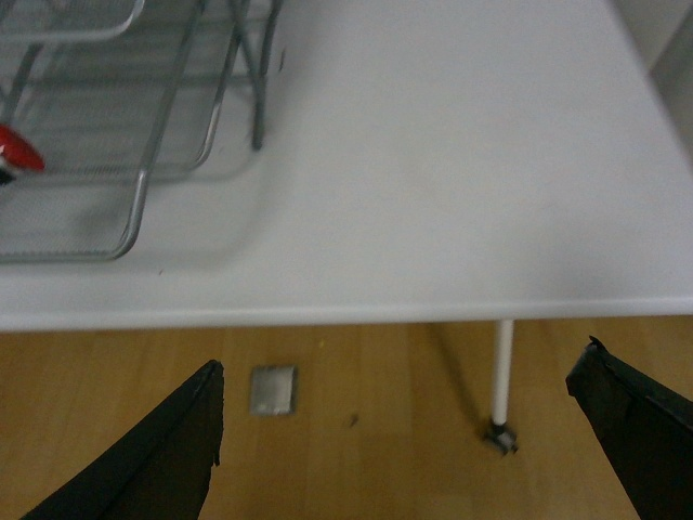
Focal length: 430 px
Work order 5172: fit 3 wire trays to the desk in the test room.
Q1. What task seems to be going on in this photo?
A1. Possibly moving toward a table

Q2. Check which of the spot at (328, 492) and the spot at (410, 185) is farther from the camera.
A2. The spot at (328, 492) is further.

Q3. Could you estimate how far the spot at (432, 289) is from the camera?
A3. 33.7 cm, roughly.

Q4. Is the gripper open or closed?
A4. The gripper is open, with its two dark fingers spread wide apart.

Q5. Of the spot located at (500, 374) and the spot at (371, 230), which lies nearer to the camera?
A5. the spot at (371, 230)

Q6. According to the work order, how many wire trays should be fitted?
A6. The work order says to fit 3 wire trays.

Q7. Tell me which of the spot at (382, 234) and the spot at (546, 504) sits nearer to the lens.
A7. The spot at (382, 234) sits closer.

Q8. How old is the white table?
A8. The photo doesn't show how old the table is, so I can't tell.

